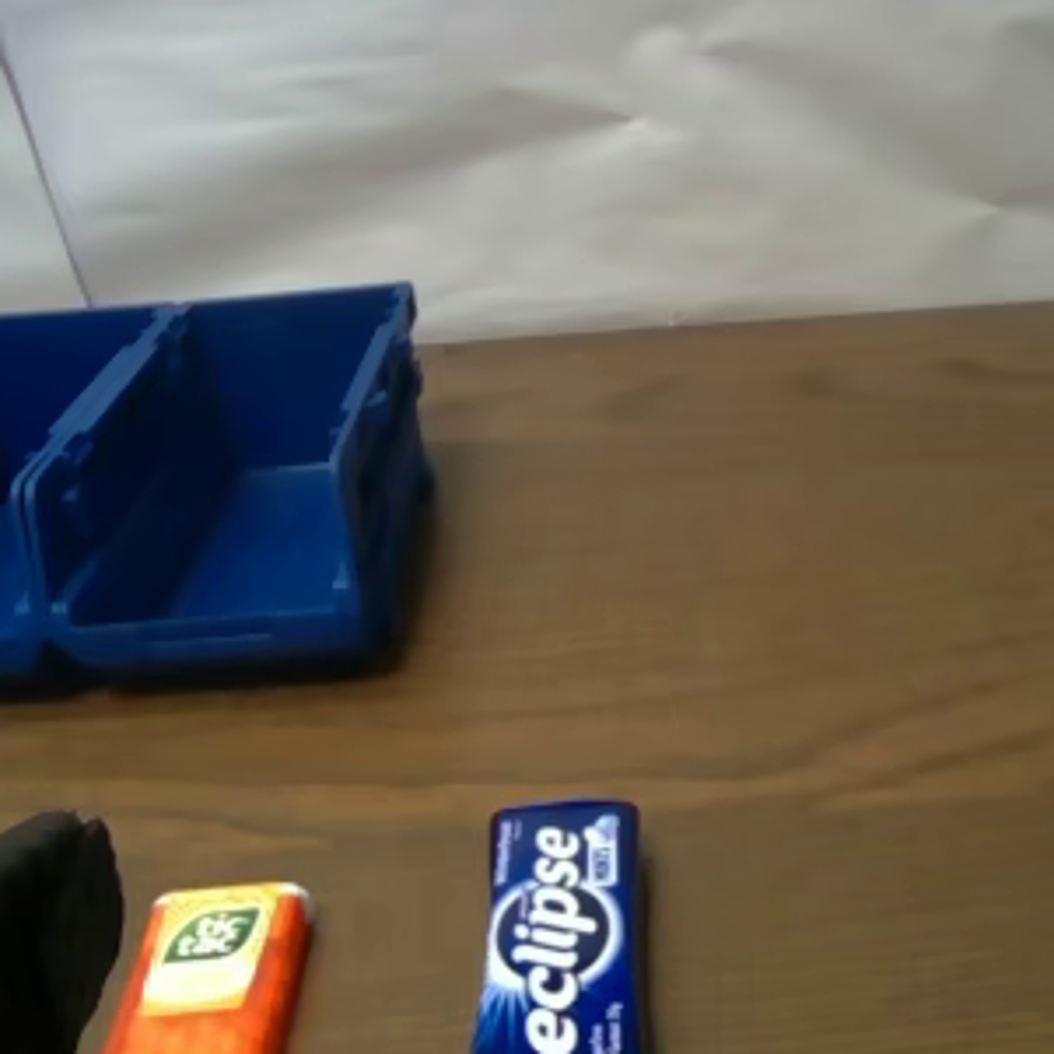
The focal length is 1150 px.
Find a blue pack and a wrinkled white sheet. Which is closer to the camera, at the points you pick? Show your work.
Blue pack: pixel (565, 1020), depth ≈ 24.6 cm
Wrinkled white sheet: pixel (604, 78), depth ≈ 55.2 cm
Depths: 24.6 < 55.2
Closer to the camera: blue pack
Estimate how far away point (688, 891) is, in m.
0.30
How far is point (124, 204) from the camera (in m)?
0.57
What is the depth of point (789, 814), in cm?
32.2
